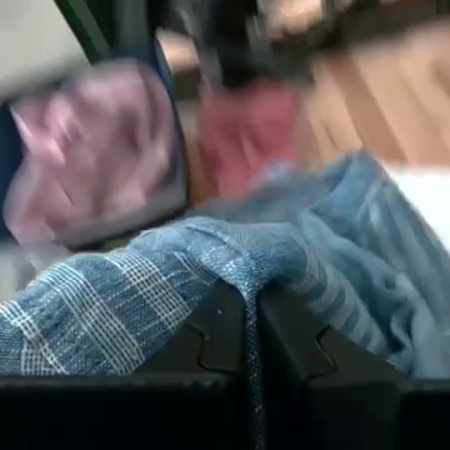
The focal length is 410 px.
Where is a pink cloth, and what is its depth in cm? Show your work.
Location: (248, 118)
Opposite edges: (201, 140), (294, 140)
Size in the image = 294 - 201 = 93 px
Actual size ≈ 14.2 cm
Depth = focal length * actual size / size in the image = 410 * 14.2 / 93 = 62.6 cm
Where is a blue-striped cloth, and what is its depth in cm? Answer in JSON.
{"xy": [103, 304], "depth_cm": 10.0}
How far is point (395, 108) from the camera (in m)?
0.586
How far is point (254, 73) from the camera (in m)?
0.684
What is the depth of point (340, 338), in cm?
7.0
